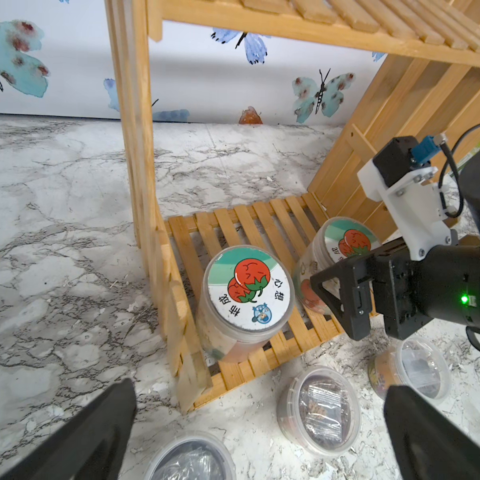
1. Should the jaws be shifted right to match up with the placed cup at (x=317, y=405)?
Yep.
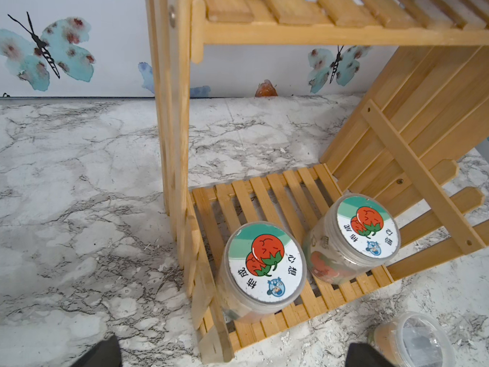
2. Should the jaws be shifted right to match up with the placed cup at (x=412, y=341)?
Yep.
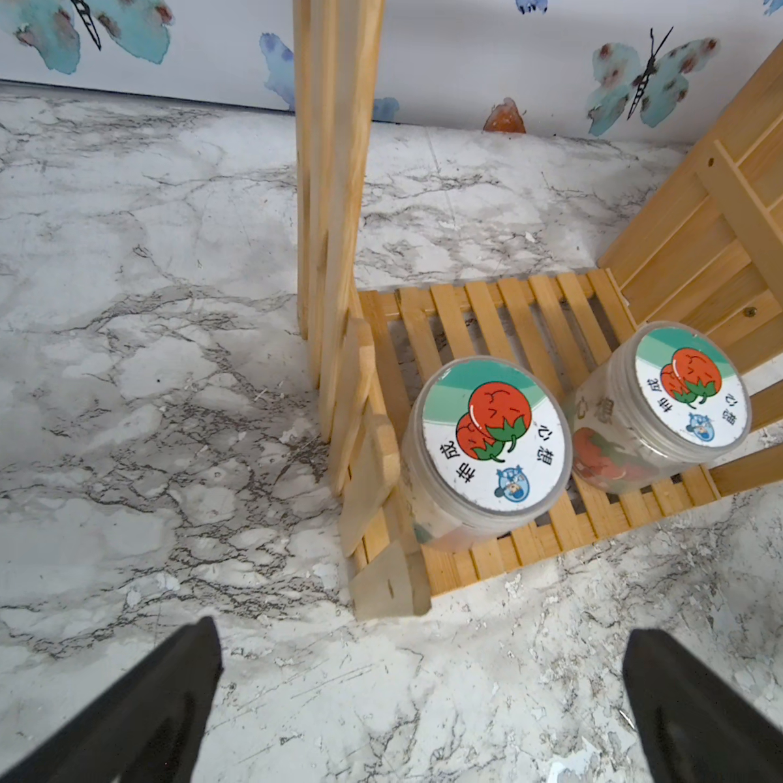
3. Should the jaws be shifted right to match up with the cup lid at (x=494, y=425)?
Yep.
